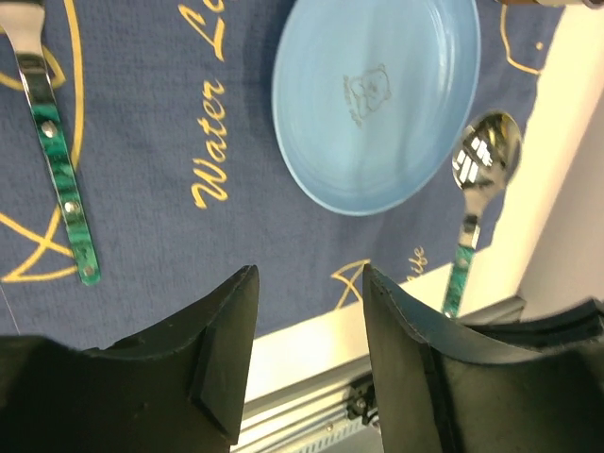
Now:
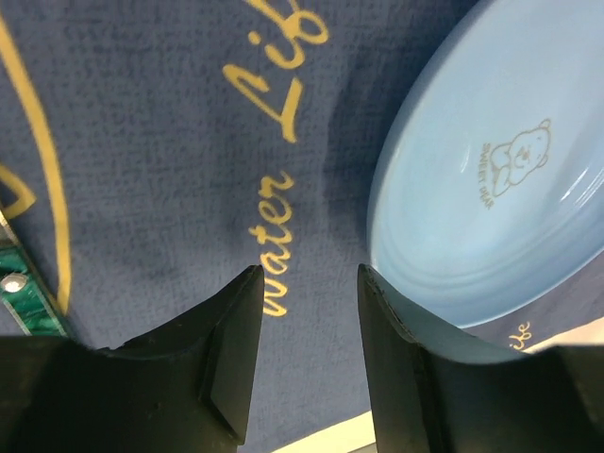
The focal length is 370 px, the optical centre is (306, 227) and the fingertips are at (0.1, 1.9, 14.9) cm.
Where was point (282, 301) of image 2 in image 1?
[223, 186]
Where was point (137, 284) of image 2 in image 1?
[124, 151]
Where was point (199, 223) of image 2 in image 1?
[165, 111]
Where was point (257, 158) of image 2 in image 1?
[200, 67]
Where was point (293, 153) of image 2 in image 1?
[222, 68]
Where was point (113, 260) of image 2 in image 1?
[110, 129]
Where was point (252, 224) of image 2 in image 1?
[199, 116]
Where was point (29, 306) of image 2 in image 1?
[57, 152]
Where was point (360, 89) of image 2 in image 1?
[258, 29]
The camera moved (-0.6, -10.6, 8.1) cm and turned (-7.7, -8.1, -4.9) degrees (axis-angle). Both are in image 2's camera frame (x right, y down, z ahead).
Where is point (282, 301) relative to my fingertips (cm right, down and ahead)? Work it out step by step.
Same point in image 1: (223, 186)
Lens distortion: small
With the camera's turn undone = (223, 186) rotated by (7.7, 8.1, 4.9) degrees = (281, 131)
Disparity in y = 131 − 301 = -170 px
Pixels from centre = 131 − 227 = -96 px
Depth = (focal length × move down − pixels from centre × move ahead) ÷ disparity = (370 × (-10.6) − (-96) × 8.1) ÷ (-170) = (-3922 − (-777.6)) ÷ (-170) = -3144.4 ÷ (-170) = 18.5 cm
Right of the camera = (x − centre x) × depth ÷ focal length = (282 − 306) × 18.5 ÷ 370 = -1.2 cm
Down from the camera = (y − centre y) × depth ÷ focal length = (301 − 227) × 18.5 ÷ 370 = 3.7 cm
From the fingertips = (right, down, depth) − fingertips = (-1.2, 3.7, 18.5) − (0.1, 1.9, 14.9) = (-1.3, 1.8, 3.6) cm
If I closed now, would that point be between the fingertips? no
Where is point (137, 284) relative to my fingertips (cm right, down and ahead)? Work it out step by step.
Same point in image 1: (124, 151)
Lens distortion: small
With the camera's turn undone = (124, 151) rotated by (7.7, 8.1, 4.9) degrees = (188, 90)
Disparity in y = 90 − 284 = -194 px
Pixels from centre = 90 − 227 = -137 px
Depth = (focal length × move down − pixels from centre × move ahead) ÷ disparity = (370 × (-10.6) − (-137) × 8.1) ÷ (-194) = (-3922 − (-1109.7)) ÷ (-194) = -2812.3 ÷ (-194) = 14.5 cm
Right of the camera = (x − centre x) × depth ÷ focal length = (137 − 306) × 14.5 ÷ 370 = -6.6 cm
Down from the camera = (y − centre y) × depth ÷ focal length = (284 − 227) × 14.5 ÷ 370 = 2.2 cm
From the fingertips = (right, down, depth) − fingertips = (-6.6, 2.2, 14.5) − (0.1, 1.9, 14.9) = (-6.7, 0.3, -0.4) cm
If I closed now, would that point be between the fingertips? no
